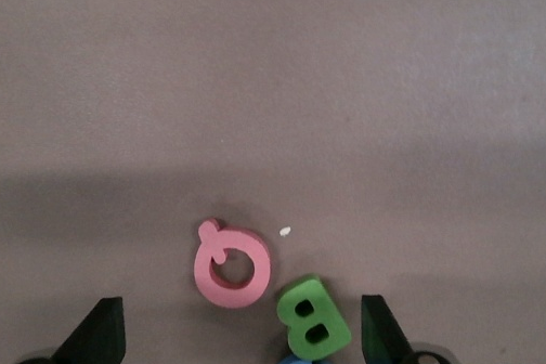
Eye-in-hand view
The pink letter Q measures three centimetres across.
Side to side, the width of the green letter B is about two centimetres.
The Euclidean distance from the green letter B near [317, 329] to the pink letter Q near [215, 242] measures six centimetres.
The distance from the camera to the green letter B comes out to eighteen centimetres.
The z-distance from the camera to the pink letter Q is seventeen centimetres.
